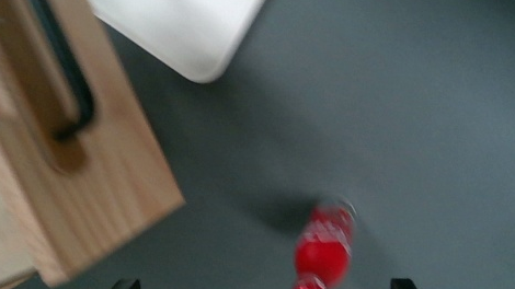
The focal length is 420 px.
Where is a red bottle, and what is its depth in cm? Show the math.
Position in the image: (322, 252)
Edges: (294, 257), (349, 264)
Apparent size = √((349 - 294)² + (264 - 257)²) = 55 px
Physical size ≈ 5.1 cm
Depth = focal length × physical size / apparent size = 420 × 5.1 / 55 = 38.9 cm
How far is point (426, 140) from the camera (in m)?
0.47
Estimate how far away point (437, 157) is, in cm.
46.9
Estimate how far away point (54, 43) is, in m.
0.25
